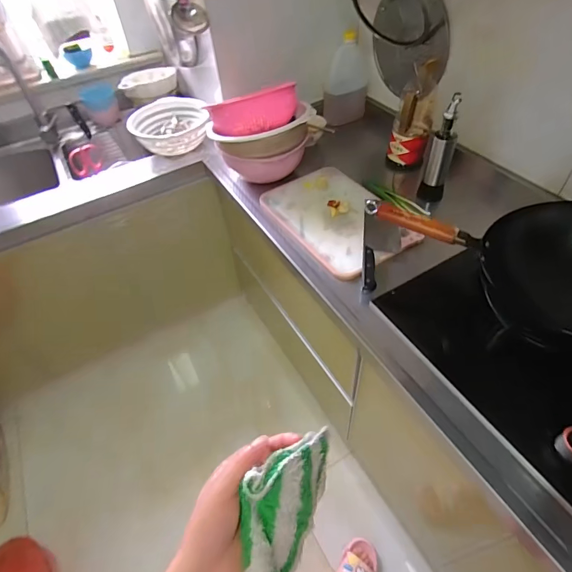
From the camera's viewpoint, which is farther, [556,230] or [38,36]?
[38,36]

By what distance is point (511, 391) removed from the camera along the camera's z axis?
2.164 ft

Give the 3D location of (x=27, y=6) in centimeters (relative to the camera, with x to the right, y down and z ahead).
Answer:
(-77.8, -84.2, 113.9)

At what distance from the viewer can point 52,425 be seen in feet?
4.713

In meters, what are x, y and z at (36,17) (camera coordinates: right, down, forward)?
(-0.751, -0.810, 1.140)

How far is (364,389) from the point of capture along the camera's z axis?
4.273 feet

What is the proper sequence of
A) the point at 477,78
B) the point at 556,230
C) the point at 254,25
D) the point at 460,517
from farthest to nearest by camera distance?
1. the point at 460,517
2. the point at 254,25
3. the point at 477,78
4. the point at 556,230

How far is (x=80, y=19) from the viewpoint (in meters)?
1.187

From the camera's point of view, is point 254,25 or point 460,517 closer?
point 254,25

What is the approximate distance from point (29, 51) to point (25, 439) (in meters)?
1.342

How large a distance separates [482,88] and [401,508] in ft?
4.015

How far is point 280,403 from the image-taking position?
1.454 m

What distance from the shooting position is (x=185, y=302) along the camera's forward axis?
159.2 cm

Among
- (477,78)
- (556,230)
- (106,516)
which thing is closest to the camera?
(556,230)

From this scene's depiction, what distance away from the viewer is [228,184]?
1044 millimetres

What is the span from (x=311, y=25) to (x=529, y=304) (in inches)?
36.17

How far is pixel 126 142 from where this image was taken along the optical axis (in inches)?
54.91

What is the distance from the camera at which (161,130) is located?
1.181 meters

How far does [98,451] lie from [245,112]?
4.331ft

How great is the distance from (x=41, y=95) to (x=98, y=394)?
1.091 m

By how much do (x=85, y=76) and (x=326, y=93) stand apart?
0.838 meters

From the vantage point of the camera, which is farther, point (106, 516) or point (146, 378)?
point (146, 378)

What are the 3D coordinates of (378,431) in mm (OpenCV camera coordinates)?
(310, 487, 1270)
